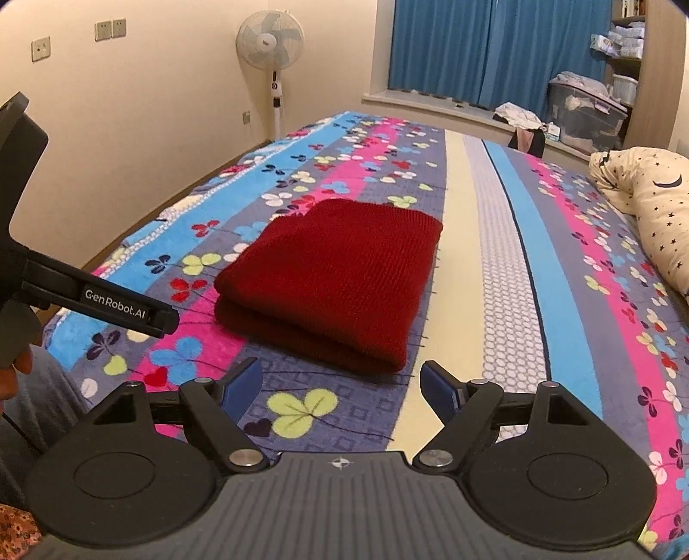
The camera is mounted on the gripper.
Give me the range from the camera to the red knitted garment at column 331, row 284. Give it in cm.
Roughly 38.1 centimetres from the viewpoint.
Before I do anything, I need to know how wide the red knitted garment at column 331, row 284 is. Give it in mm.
Probably around 229 millimetres.
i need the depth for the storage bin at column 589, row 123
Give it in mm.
That's 1474 millimetres.
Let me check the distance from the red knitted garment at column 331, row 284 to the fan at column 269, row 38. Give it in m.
They're about 1.876 metres apart.
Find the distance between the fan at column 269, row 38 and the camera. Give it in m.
Around 1.458 metres.
